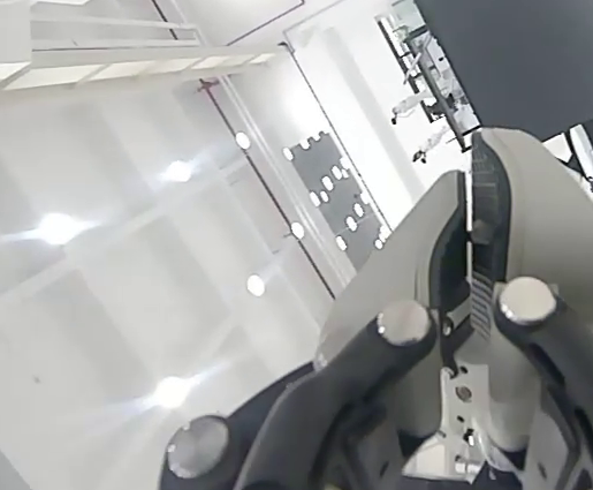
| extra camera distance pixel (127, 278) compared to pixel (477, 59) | 3.64 m |
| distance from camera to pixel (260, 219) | 7.00 m |
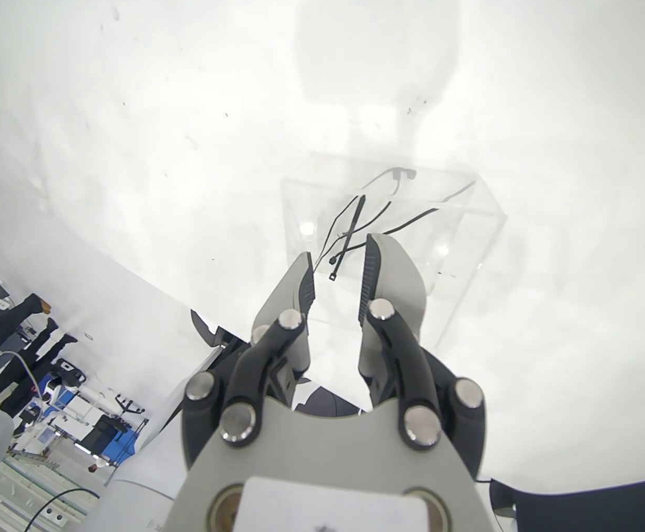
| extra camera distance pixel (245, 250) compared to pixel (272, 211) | 0.03 m |
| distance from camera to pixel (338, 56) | 0.10 m |
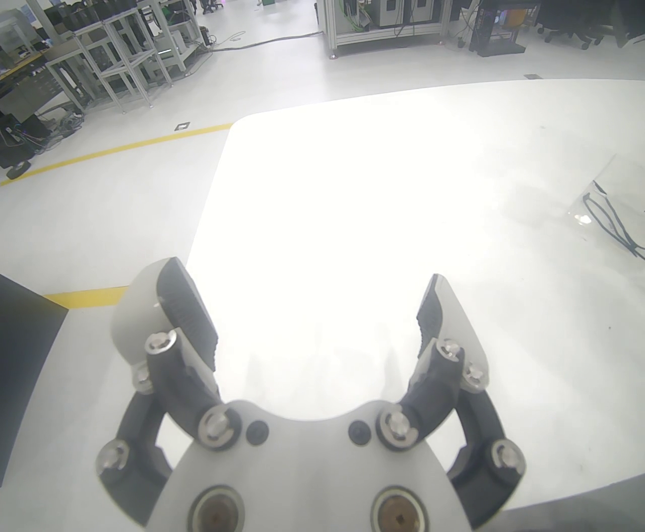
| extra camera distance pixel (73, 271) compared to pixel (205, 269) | 0.98 m |
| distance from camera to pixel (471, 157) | 0.32 m |
